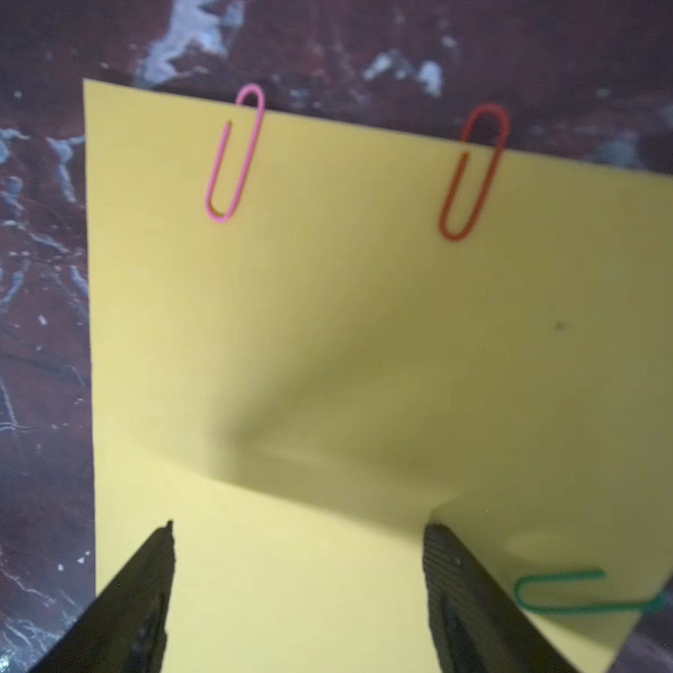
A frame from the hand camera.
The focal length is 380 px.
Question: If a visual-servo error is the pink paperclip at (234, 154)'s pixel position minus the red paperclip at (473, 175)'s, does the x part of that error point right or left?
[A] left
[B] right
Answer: A

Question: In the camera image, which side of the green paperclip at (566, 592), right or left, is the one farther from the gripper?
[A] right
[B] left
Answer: A

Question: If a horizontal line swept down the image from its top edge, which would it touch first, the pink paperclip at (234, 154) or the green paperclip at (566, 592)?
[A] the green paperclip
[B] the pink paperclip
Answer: B

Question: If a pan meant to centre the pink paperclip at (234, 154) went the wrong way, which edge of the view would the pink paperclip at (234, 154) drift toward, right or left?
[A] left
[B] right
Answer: A

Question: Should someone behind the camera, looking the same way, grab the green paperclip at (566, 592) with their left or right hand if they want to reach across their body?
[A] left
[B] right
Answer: A

